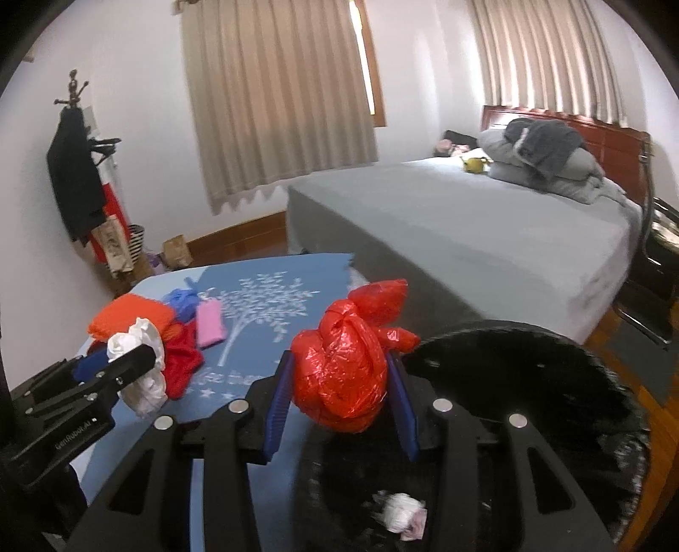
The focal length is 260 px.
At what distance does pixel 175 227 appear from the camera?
1.91 m

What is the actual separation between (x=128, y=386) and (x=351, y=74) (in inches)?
101.76

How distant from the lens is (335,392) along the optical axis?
108mm

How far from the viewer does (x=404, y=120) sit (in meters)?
2.26

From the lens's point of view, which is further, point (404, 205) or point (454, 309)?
point (404, 205)

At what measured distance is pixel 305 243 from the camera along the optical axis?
5.501 ft

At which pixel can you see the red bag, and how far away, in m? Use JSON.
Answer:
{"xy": [346, 365], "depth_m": 0.113}

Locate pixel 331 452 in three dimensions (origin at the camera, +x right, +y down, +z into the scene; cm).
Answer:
(-0.7, 13.1, 18.2)

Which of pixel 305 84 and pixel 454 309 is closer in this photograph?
pixel 454 309

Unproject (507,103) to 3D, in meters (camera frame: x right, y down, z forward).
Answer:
(1.600, -1.775, 1.620)

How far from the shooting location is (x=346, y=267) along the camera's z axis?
46.1 cm

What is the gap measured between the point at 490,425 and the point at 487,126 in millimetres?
2983

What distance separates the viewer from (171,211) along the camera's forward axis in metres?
1.82

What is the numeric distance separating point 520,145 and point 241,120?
1.95 m

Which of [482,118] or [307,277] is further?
[482,118]

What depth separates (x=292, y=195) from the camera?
5.423 ft

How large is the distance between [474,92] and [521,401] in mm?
3099

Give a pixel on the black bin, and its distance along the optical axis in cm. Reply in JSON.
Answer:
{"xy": [531, 361], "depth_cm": 23.8}

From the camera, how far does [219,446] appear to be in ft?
0.18
